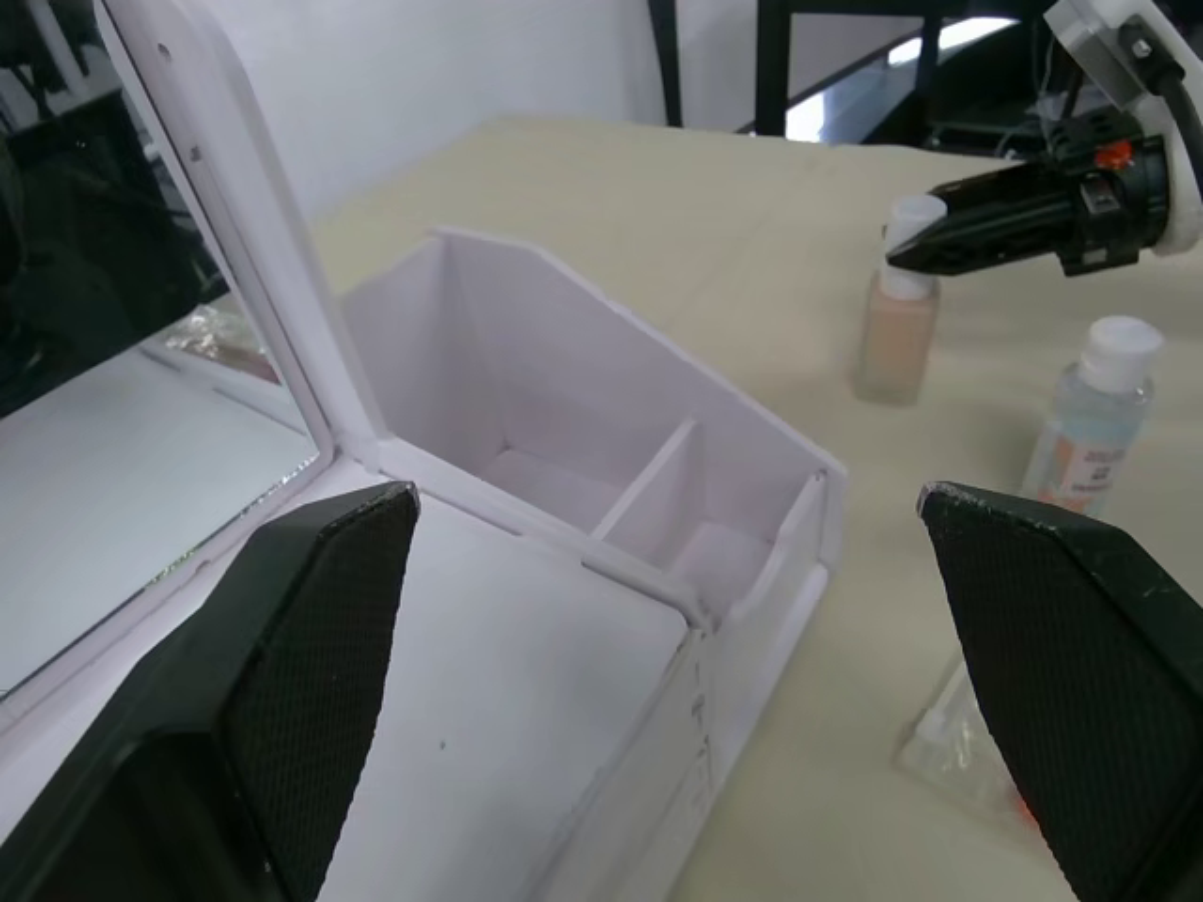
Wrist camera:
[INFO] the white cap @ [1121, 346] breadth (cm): 2
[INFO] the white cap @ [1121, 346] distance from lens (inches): 11
